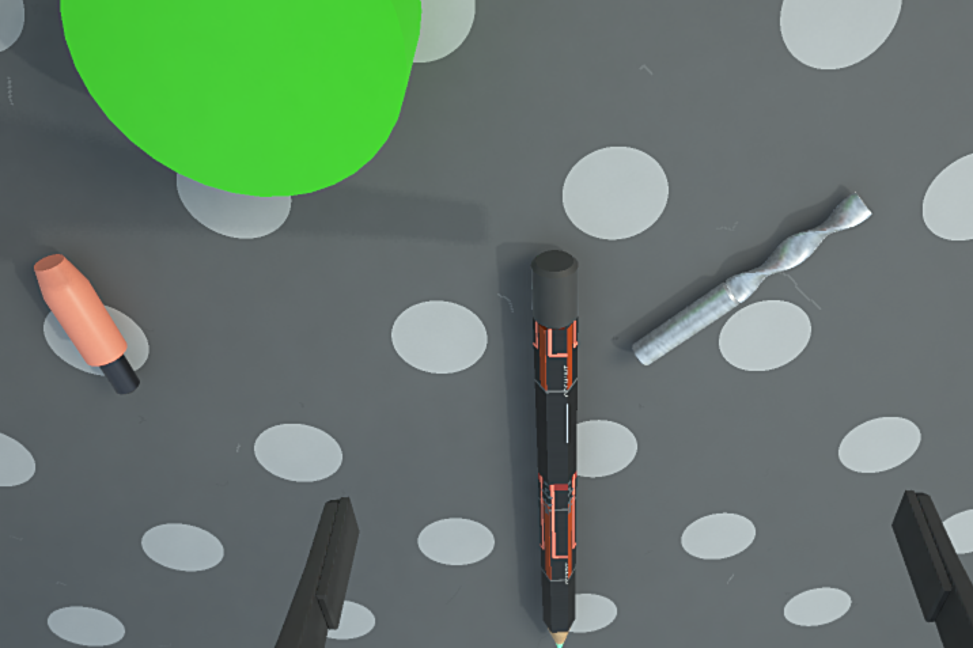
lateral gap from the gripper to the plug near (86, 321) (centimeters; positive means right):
-10.9
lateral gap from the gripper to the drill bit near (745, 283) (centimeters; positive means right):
+2.9
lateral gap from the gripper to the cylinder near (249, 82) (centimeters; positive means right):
-5.7
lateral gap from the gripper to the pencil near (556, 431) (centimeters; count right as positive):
-1.2
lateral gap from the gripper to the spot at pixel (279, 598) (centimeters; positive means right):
-9.7
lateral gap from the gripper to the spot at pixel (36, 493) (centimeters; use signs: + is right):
-14.8
